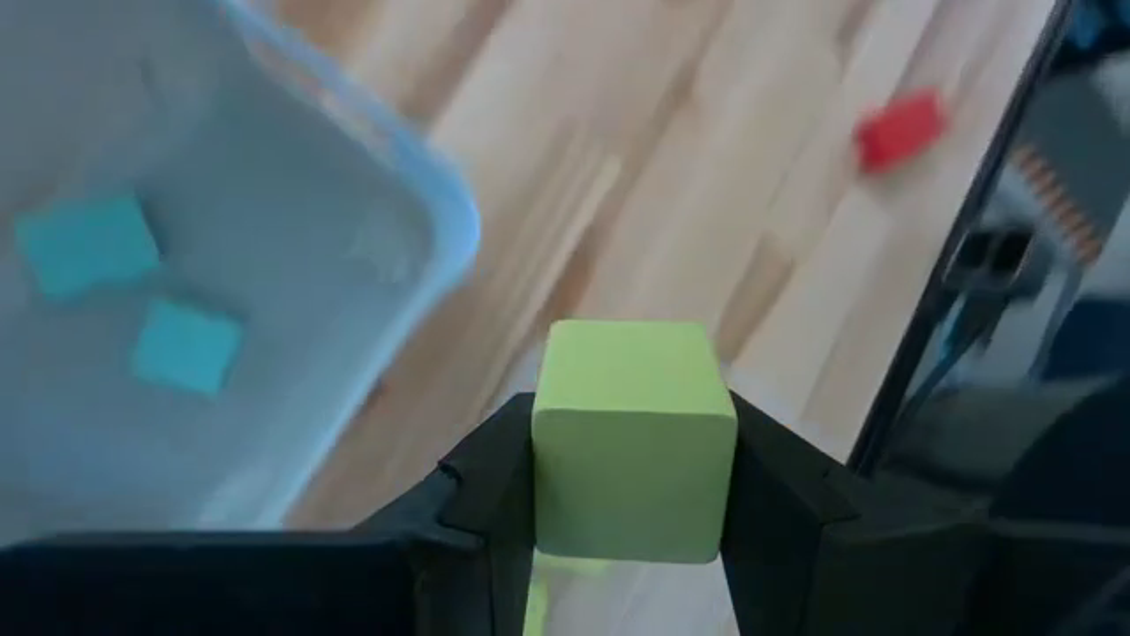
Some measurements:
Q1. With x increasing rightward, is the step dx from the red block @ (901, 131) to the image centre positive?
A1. no

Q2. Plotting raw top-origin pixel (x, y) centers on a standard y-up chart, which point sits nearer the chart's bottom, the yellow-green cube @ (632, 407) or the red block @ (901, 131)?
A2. the red block

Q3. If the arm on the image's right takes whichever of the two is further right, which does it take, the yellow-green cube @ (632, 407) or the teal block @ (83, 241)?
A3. the yellow-green cube

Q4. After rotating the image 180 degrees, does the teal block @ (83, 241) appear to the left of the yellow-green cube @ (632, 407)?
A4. no

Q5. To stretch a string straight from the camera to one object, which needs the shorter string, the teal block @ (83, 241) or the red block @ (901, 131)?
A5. the teal block

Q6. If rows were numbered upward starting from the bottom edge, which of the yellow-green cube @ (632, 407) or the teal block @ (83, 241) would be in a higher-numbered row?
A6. the teal block

